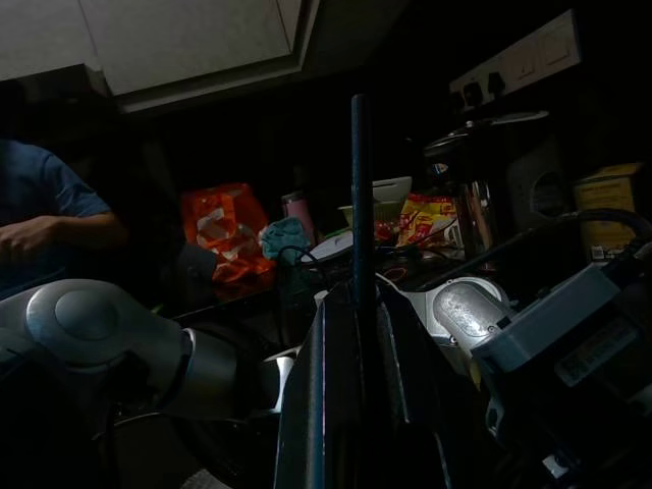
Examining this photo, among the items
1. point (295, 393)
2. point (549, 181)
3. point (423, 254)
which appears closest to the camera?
point (295, 393)

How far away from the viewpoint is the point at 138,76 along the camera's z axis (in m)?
0.92

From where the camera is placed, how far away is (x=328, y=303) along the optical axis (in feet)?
0.28

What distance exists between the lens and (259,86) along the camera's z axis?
1055 millimetres

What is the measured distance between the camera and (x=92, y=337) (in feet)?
0.81

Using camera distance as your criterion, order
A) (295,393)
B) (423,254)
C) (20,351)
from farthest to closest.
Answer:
(423,254), (20,351), (295,393)

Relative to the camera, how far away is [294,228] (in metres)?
1.10

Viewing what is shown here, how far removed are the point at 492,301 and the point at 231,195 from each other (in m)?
0.95

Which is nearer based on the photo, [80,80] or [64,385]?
[64,385]

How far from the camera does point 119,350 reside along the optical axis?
10.15 inches

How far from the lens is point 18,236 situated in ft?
2.73

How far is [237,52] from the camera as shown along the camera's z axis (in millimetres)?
956

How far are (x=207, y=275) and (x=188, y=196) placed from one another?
10.31 inches

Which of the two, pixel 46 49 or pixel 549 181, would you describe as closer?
pixel 549 181

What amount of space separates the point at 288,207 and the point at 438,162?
0.62 meters

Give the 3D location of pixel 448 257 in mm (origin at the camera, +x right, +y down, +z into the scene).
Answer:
(216, 37, 741)

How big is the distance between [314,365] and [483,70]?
2.702 feet

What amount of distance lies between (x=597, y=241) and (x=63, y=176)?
40.83 inches

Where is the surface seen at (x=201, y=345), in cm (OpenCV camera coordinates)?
(-9.5, 8.2, 31.0)

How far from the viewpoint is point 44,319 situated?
0.24 meters

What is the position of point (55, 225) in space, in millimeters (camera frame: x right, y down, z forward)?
(-570, -23, 862)

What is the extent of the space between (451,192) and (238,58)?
0.65m

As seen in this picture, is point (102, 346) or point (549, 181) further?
point (549, 181)
